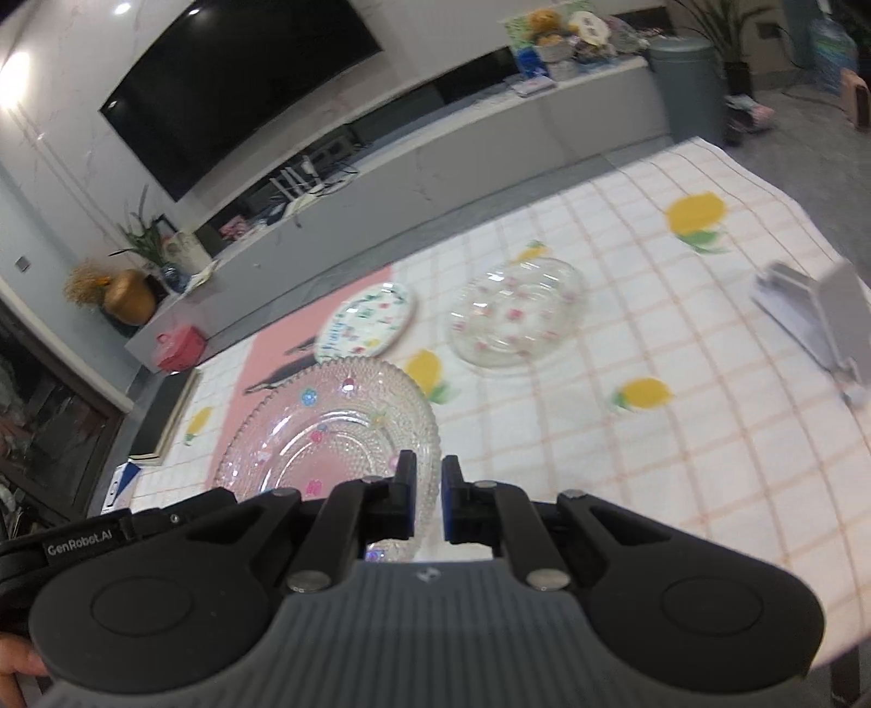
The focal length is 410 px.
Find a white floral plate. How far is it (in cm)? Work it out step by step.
Location: (512, 316)
Opposite edges: (449, 336), (586, 289)
Apparent span = √((586 - 449)² + (336 - 289)²) = 145 px
Real span ≈ 14.8 cm
Distance = focal length × real span / apparent span = 410 × 14.8 / 145 = 41.8 cm
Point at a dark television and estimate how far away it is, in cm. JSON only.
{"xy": [231, 62], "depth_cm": 112.6}
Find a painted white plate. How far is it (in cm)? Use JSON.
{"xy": [370, 321], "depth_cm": 50.8}
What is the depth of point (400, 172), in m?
1.398
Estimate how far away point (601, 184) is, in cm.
46.9
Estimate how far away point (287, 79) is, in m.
1.221
